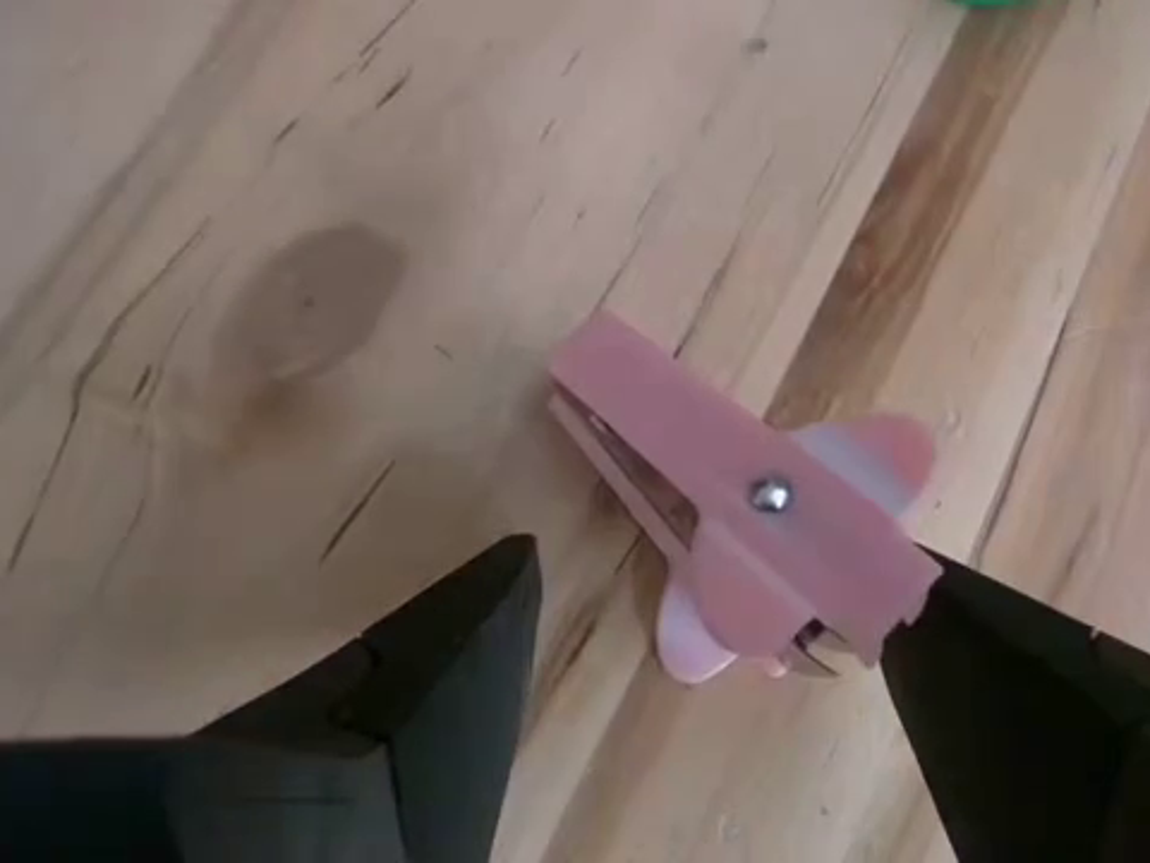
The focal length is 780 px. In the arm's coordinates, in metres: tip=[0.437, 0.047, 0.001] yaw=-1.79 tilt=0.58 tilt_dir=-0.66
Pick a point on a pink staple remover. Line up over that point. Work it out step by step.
Pink staple remover: at (751, 509)
Where the gripper would land: (715, 563)
Error right in the image ≈ -0.004 m
Error up in the image ≈ 0.006 m
Image right, in the arm's axes = (cos(yaw), sin(yaw)) = (cos(-1.79), sin(-1.79)) = (-0.217, -0.976)
Image up, in the arm's axes = (-sin(yaw), cos(yaw)) = (0.976, -0.217)
Move = error right · image right + error up · image up = -0.004 · (-0.217, -0.976) + 0.006 · (0.976, -0.217) = (0.007, 0.003) m
Goal = tip + move = (0.437, 0.047) + (0.007, 0.003) = (0.444, 0.050) m
Length of the move = √(0.007² + 0.003²) = 0.008 m
Lined up already (within 0.02 m)? 0.008 < 0.02, so yes
